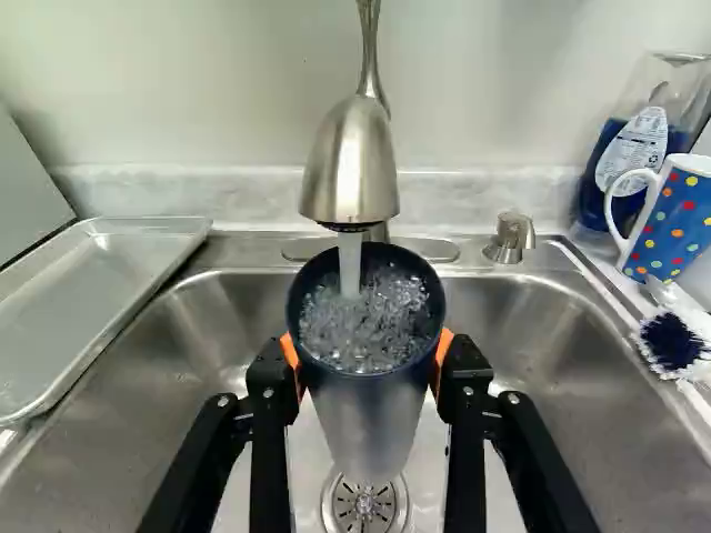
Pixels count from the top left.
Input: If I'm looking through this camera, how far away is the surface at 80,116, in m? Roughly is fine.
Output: 0.39 metres
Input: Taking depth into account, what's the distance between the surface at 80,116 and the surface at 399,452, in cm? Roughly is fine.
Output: 61 centimetres
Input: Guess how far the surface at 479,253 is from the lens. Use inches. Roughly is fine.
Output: 15 inches
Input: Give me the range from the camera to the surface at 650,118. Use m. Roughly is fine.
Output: 0.29 metres
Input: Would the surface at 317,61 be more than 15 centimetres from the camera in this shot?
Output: yes
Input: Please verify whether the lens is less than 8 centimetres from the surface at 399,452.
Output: no
